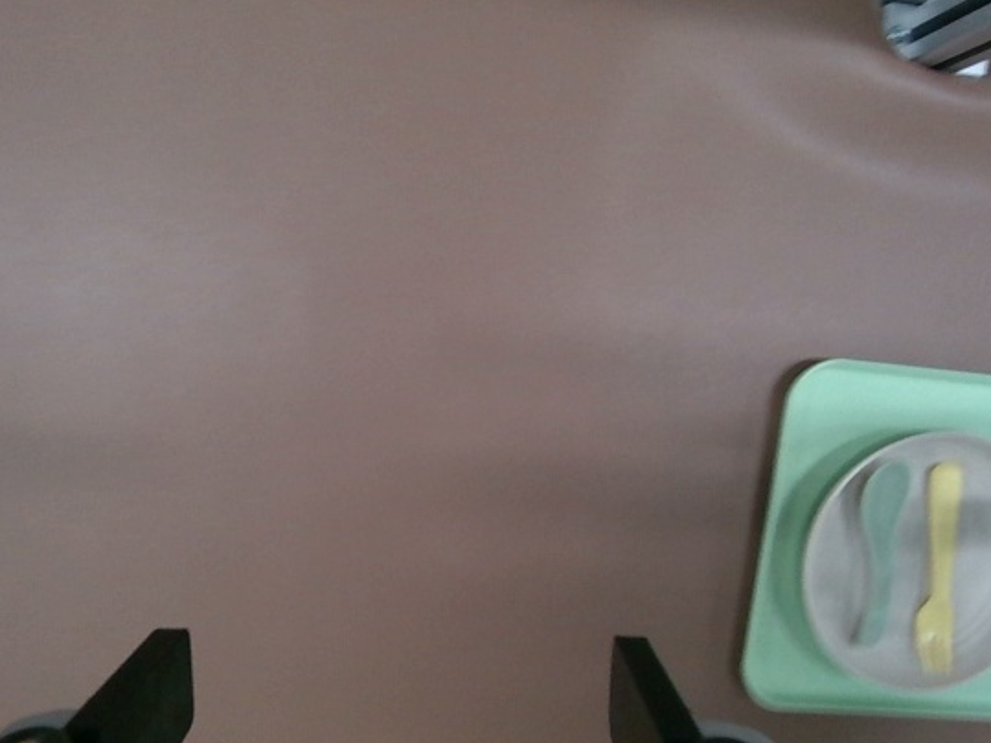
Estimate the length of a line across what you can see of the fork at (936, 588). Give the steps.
Physical size ≈ 16.1 cm
Edge pixels: (931, 672), (944, 463)
Apparent size = √((944 - 931)² + (672 - 463)²) = 209 px
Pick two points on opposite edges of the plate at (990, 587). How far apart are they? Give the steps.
Physical size ≈ 19.3 cm
Edge pixels: (915, 436), (915, 688)
Apparent size = 688 - 436 = 252 px
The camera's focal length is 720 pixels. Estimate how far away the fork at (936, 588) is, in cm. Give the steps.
Distance from the camera = focal length × physical size / apparent size = 720 × 16.1 / 209 = 55.5 cm
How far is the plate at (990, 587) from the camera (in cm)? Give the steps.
Distance from the camera = focal length × physical size / apparent size = 720 × 19.3 / 252 = 55.1 cm
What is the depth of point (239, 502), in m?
0.49
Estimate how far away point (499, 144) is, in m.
0.48
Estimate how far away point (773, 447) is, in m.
0.52
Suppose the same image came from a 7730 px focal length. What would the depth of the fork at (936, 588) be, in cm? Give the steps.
Distance from the camera = focal length × physical size / apparent size = 7730 × 16.1 / 209 = 595.5 cm
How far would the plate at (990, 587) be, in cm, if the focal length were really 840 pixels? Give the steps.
Distance from the camera = focal length × physical size / apparent size = 840 × 19.3 / 252 = 64.3 cm
